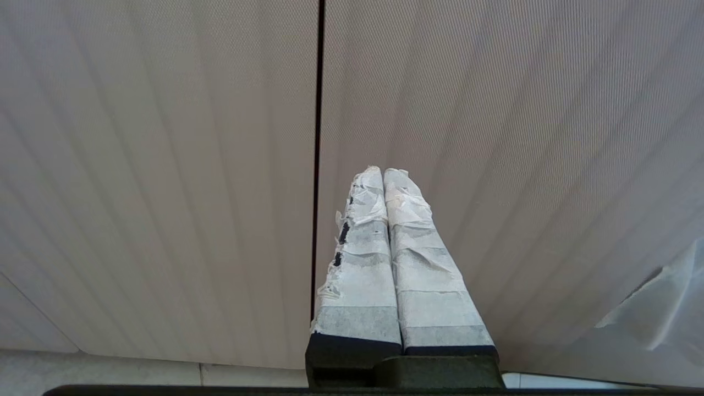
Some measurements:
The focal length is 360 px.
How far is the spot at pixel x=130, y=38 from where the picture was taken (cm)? About 38.1 cm.
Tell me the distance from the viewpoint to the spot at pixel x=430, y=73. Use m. About 0.404 m.
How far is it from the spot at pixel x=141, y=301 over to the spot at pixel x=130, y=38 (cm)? About 47.8 cm.
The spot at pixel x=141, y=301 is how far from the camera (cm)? About 65.7 cm.
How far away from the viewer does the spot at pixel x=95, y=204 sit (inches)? About 20.5 in.
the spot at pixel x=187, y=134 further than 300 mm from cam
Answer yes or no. Yes.
